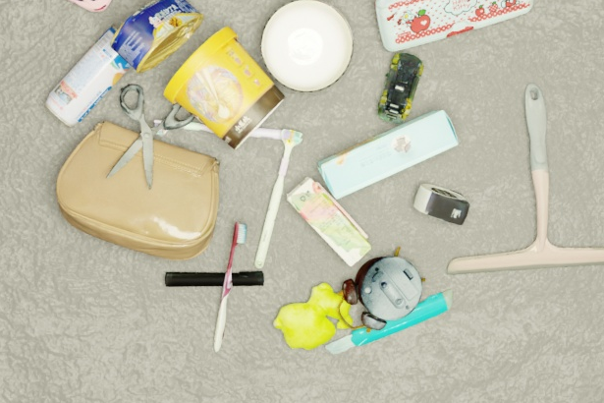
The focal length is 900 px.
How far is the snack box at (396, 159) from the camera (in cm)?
115.7
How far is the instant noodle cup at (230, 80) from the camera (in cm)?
112.6
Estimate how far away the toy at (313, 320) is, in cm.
119.8
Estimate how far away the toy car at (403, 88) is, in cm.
116.9
